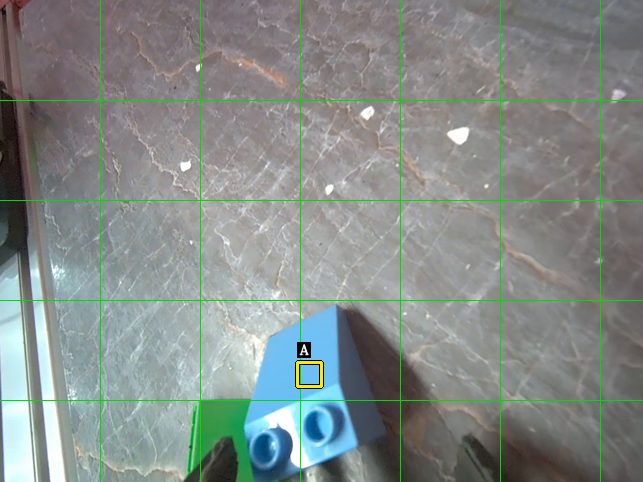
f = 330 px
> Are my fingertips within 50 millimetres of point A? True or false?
True.
